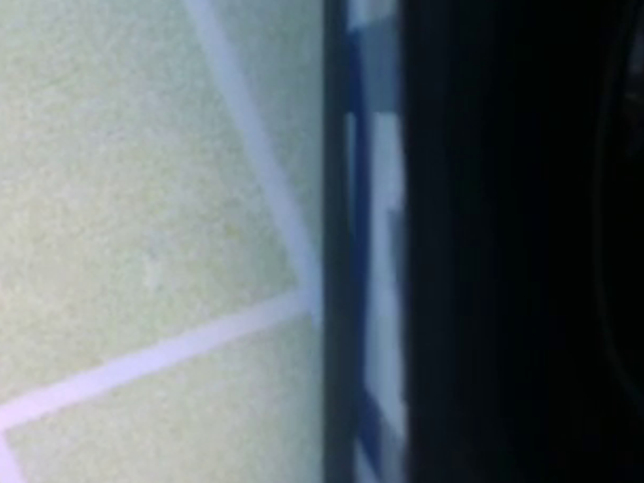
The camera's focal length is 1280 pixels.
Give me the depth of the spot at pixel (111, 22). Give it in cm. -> I'd estimate 13.7 centimeters.
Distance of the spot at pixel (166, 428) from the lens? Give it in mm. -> Looks like 141 millimeters.
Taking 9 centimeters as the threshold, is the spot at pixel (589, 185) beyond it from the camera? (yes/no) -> Yes.
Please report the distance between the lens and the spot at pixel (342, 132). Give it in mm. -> About 137 millimeters from the camera.
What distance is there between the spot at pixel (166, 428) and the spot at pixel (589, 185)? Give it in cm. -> Close to 5.3 centimeters.
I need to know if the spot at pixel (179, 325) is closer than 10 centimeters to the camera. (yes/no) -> No.
